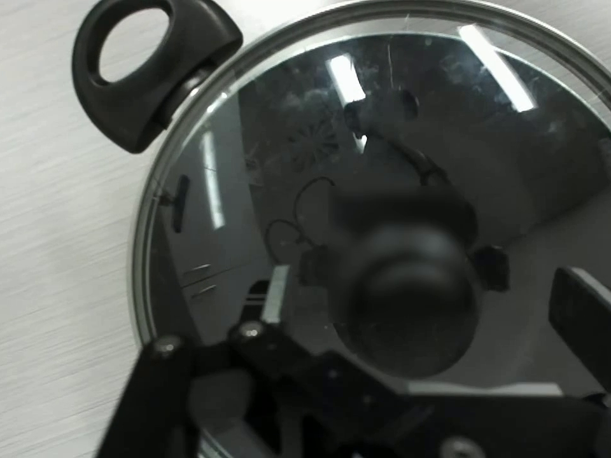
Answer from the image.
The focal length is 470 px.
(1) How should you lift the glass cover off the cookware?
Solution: Grip its knob and lift straight up.
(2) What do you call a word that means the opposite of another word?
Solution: An antonym
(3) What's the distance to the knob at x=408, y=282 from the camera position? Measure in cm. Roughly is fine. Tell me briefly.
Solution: That's 16 cm.
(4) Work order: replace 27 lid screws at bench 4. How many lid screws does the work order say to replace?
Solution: The work order says to replace 27 lid screws.
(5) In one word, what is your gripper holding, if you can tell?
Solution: Nothing
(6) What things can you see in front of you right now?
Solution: I see a pot with black handles and a glass lid with a dark knob, on a pale surface, plus parts of my black gripper.
